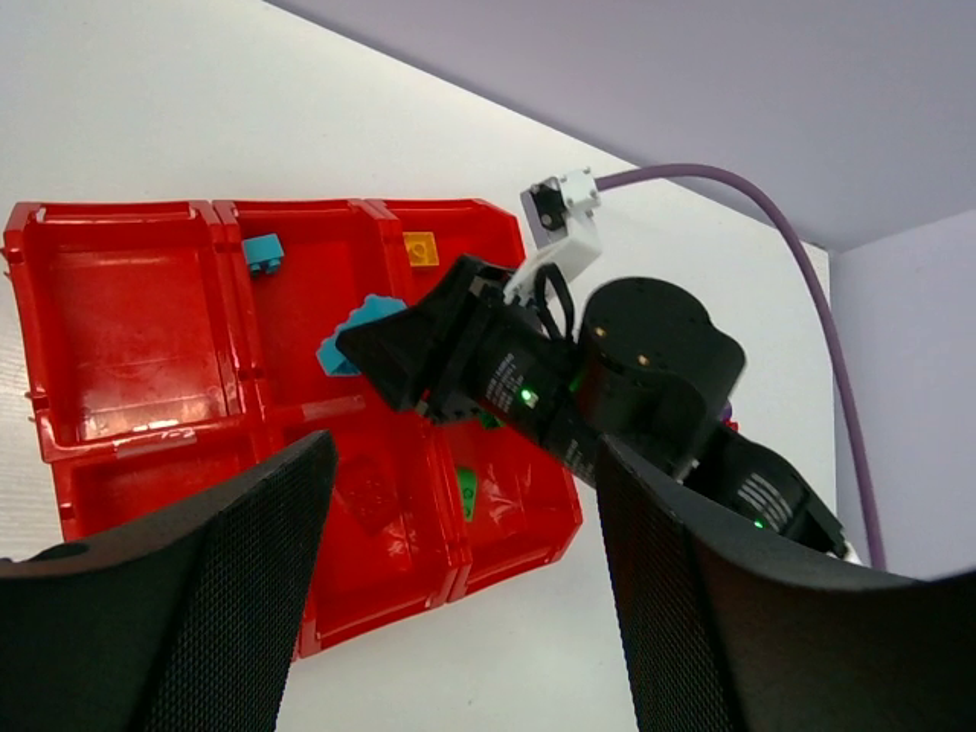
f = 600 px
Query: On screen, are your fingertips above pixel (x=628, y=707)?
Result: Yes
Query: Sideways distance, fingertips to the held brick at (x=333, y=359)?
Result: Left by 9.8 cm
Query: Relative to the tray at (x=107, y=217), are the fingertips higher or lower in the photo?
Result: Lower
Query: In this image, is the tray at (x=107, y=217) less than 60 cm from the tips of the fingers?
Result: Yes
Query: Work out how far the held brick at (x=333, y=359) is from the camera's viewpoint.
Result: 39.7 cm
